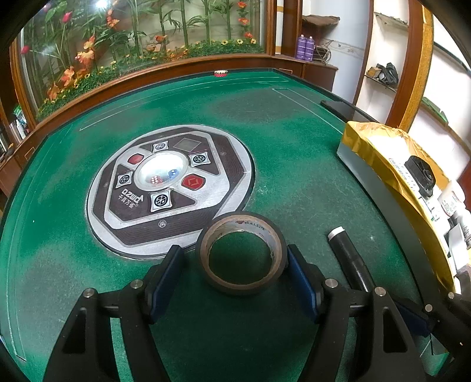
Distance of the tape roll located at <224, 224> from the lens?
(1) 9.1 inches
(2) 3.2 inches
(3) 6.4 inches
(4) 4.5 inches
(4) 4.5 inches

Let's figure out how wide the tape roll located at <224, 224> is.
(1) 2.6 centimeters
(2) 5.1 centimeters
(2) 5.1 centimeters

